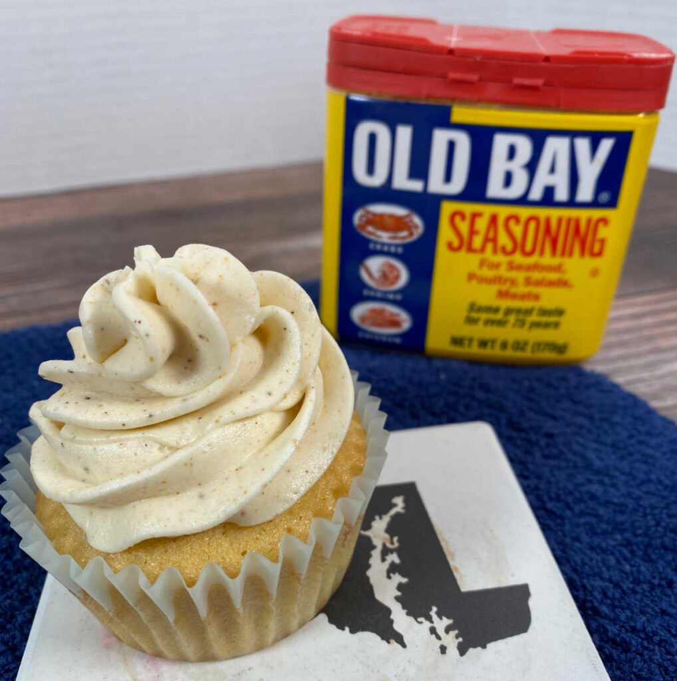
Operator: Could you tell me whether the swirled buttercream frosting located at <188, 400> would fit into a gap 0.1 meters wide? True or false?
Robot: True.
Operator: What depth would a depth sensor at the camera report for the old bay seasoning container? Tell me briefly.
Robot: 0.281 meters.
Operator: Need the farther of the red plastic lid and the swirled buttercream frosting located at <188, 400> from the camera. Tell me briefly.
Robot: The farther one is the red plastic lid.
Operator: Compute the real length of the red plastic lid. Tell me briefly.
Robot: around 0.085 meters
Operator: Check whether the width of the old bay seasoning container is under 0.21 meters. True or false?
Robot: True.
